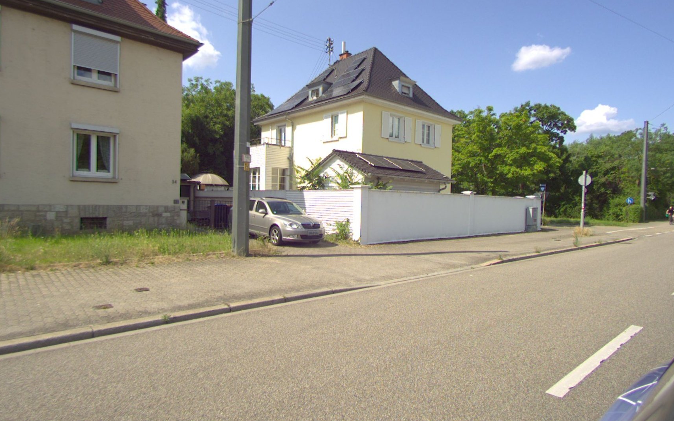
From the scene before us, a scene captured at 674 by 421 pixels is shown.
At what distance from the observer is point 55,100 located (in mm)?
11835

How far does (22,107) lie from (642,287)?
16.3 meters

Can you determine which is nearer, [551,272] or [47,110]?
[551,272]

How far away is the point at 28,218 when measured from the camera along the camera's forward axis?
37.7 ft

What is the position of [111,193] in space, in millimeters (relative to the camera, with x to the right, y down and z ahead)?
(-7745, -544, 13070)

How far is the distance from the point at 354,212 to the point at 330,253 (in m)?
2.88

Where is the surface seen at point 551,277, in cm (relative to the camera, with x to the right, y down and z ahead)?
(461, 139, 871)

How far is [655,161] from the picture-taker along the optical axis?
1779 inches

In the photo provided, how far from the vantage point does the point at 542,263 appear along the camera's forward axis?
1101 centimetres

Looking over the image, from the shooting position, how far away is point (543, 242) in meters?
16.3

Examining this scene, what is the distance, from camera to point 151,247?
31.2ft

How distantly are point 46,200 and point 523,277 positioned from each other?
13.6 meters

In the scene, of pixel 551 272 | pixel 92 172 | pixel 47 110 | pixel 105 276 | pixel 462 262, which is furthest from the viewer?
pixel 92 172

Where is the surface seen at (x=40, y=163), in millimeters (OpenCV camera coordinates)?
(-9194, -1408, 11634)

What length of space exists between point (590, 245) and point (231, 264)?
48.7 feet

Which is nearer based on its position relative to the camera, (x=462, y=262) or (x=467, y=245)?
(x=462, y=262)

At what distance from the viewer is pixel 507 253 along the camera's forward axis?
1241 centimetres

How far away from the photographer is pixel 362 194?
13.6m

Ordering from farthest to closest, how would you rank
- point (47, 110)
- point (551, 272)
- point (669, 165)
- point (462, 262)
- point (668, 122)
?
point (668, 122) > point (669, 165) > point (47, 110) > point (462, 262) > point (551, 272)

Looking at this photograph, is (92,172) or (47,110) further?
(92,172)

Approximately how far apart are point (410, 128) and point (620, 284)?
56.4 feet

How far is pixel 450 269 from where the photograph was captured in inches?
379

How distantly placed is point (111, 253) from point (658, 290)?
11.0 metres
